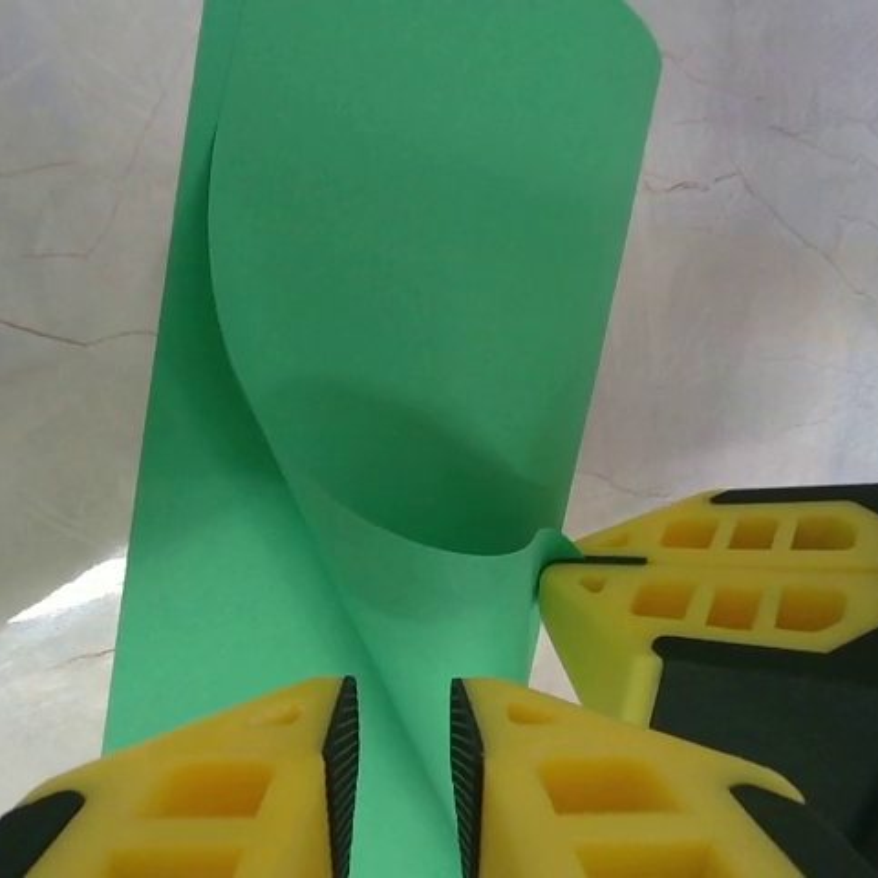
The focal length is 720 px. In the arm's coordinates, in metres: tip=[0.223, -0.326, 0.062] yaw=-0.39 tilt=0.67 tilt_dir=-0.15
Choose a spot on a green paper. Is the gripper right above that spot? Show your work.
Green paper: pixel (401, 218)
Spot straight below the gripper: (249, 583)
Error right in the picture ≈ 0.033 m
Error up in the picture ≈ 0.061 m
Picture right, in the arm's axes = (cos(yaw), sin(yaw)) = (cos(-0.39), sin(-0.39)) = (0.925, -0.380)
Picture up, in the arm's axes = (-sin(yaw), cos(yaw)) = (0.380, 0.925)
Move = error right · picture right + error up · picture up = 0.033 · (0.925, -0.380) + 0.061 · (0.380, 0.925) = (0.054, 0.044) m
Goal = tip + move = (0.223, -0.326) + (0.054, 0.044) = (0.277, -0.282) m
Distance to move = √(0.054² + 0.044²) = 0.070 m
Lined up (within 0.02 m)? 0.070 ≥ 0.02, so no
